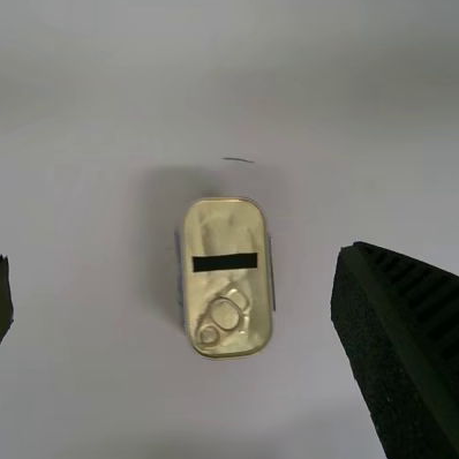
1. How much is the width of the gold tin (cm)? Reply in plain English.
5.6 centimetres, roughly.
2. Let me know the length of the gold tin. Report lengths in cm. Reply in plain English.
I'd guess 9.6 centimetres.
